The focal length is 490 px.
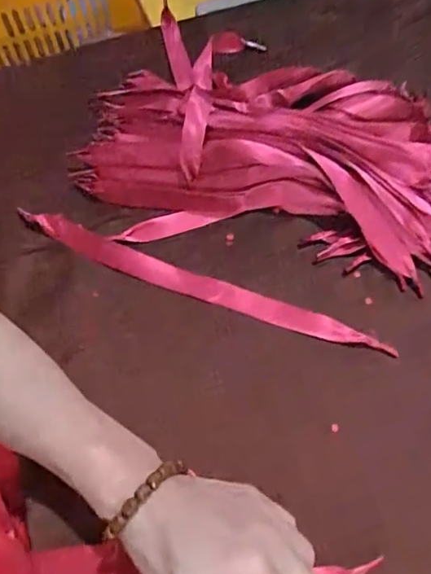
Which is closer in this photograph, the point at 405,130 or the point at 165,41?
the point at 405,130

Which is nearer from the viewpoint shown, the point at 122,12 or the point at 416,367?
the point at 416,367

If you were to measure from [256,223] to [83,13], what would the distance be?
706 mm

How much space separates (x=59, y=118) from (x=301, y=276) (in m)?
0.367

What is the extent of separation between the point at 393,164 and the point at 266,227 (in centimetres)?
11.2

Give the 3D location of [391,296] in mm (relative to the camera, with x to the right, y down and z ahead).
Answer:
(135, 7, 379)

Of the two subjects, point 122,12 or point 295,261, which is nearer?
point 295,261

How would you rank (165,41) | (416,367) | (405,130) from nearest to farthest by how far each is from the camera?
1. (416,367)
2. (405,130)
3. (165,41)

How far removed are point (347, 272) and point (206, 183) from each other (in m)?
0.136

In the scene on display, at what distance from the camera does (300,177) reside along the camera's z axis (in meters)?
0.394

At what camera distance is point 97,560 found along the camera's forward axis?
0.964ft

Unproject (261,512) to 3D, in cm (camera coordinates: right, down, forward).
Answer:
(2.5, 12.2, 26.8)

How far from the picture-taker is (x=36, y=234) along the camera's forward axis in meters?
0.410

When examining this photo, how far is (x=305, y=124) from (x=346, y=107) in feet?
0.152

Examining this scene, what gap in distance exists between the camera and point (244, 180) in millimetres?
404

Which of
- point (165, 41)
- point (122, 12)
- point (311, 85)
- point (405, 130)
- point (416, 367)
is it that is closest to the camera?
point (416, 367)

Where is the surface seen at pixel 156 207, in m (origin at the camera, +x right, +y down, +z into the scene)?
(-0.049, -0.067, 0.415)

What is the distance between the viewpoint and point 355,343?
358mm

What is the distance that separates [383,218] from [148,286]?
19.2 cm

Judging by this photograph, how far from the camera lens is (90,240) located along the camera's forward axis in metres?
0.403

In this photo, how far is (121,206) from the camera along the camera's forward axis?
0.419 metres

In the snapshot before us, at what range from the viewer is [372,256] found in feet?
1.263

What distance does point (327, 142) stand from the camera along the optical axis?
1.287 feet
